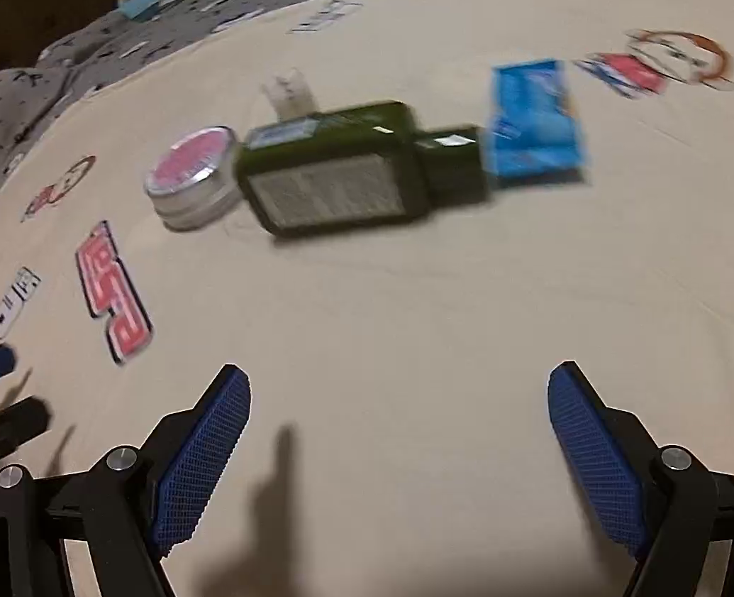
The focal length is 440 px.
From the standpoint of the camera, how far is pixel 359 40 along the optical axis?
13.29 inches

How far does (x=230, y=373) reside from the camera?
4.26 inches

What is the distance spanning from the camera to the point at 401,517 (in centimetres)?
11.7

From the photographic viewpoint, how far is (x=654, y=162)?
0.162 m

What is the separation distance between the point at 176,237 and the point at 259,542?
7.10 inches

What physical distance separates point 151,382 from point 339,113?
0.145 meters

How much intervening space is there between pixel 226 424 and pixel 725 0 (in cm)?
49.4

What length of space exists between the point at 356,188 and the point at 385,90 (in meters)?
0.128

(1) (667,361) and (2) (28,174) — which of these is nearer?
(1) (667,361)

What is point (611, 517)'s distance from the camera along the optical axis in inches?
2.74

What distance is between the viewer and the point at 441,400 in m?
0.135

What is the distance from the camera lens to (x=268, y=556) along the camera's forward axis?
12.1 cm

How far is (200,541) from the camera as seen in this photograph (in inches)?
5.09

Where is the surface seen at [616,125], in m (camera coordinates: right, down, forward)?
(0.127, -0.086, 0.184)

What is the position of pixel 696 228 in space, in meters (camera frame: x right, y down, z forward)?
(0.130, -0.025, 0.135)

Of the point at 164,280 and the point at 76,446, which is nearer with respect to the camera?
the point at 76,446

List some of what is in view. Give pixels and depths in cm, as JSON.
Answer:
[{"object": "blue wrapper", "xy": [534, 123], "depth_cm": 16.6}]

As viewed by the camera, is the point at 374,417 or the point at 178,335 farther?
the point at 178,335
